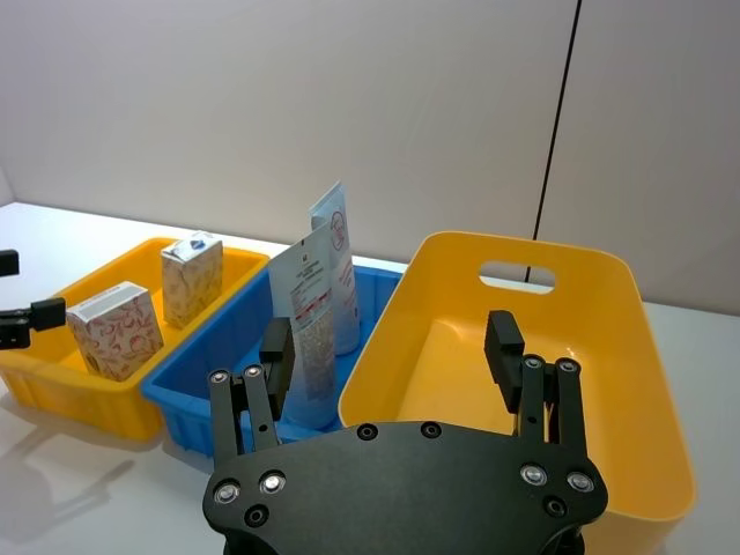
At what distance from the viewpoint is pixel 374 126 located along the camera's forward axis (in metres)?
0.598

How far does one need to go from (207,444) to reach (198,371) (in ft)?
0.220

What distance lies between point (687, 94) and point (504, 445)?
1.731 ft

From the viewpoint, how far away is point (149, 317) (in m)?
0.427

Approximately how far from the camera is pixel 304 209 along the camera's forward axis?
698 millimetres

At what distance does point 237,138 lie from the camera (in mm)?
668

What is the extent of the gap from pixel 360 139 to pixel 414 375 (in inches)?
12.82

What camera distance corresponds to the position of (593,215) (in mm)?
571

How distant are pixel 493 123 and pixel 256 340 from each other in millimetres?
380

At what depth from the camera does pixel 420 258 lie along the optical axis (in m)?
0.462

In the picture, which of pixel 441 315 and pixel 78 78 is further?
pixel 78 78

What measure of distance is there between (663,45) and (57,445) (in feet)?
2.288

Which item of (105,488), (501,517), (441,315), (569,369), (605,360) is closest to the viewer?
(501,517)

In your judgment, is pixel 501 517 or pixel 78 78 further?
pixel 78 78

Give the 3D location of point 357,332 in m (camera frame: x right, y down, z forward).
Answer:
(-0.015, 0.062, 0.489)

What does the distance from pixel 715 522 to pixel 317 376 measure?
0.328 metres

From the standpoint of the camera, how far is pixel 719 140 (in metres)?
0.490

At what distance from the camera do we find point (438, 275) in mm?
513

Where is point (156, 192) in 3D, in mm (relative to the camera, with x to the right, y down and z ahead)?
(-365, -140, 766)

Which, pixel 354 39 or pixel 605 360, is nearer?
pixel 605 360

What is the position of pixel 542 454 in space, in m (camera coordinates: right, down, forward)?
(0.042, 0.044, 0.111)

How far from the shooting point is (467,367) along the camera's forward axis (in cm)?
48.3

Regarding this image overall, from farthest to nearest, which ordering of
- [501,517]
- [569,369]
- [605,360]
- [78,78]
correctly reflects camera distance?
[78,78] > [605,360] > [569,369] > [501,517]
